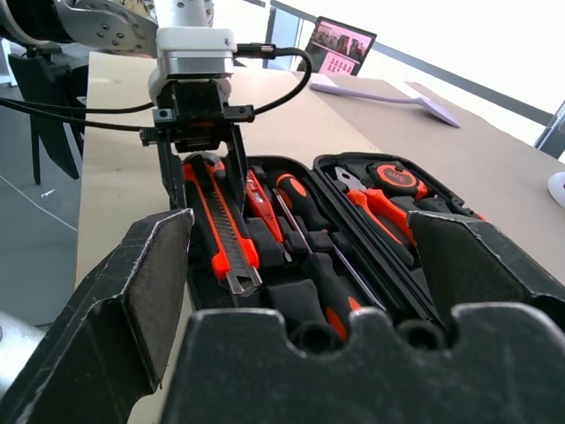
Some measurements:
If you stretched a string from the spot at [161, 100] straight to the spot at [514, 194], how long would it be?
Estimated: 47.3 centimetres.
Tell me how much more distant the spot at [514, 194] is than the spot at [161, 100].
The spot at [514, 194] is 22.2 centimetres farther back.
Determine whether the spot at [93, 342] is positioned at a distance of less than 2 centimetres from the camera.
no
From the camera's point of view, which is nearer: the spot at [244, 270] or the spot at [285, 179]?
Going with the spot at [244, 270].
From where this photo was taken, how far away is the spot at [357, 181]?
It's about 36.8 centimetres away.
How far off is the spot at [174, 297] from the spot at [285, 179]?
I get 26.2 centimetres.
